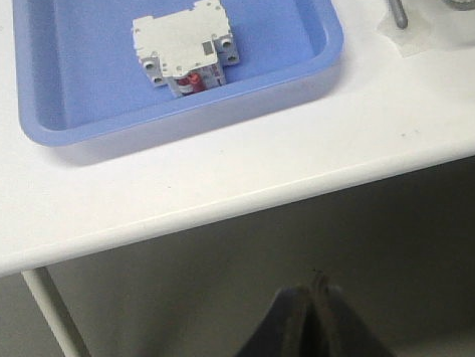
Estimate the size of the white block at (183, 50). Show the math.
True size ≈ 7.4 cm
Edge pixels: (141, 63), (232, 36)
Size in the image = √((232 - 141)² + (63 - 36)²) = 95 px
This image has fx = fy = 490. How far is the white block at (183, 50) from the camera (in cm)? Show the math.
Distance = focal length × true size / size in the image = 490 × 7.4 / 95 = 38.2 cm
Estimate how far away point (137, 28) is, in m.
0.395
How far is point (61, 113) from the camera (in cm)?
40.7
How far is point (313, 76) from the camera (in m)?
0.407
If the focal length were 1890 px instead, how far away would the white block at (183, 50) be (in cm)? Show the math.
Distance = focal length × true size / size in the image = 1890 × 7.4 / 95 = 147.2 cm
